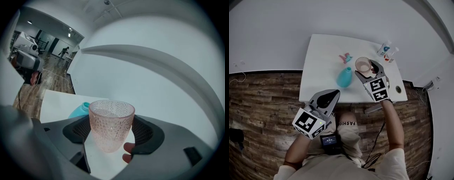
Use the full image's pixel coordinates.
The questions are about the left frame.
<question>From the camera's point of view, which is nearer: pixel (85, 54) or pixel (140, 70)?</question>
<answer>pixel (140, 70)</answer>
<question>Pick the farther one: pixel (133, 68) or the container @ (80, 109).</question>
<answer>pixel (133, 68)</answer>
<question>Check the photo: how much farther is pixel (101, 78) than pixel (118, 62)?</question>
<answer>12.8 cm</answer>
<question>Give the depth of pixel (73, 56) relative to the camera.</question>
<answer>354.9 cm</answer>
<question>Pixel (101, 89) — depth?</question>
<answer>86.4 cm</answer>
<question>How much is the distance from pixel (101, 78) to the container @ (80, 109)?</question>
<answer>83.5 cm</answer>
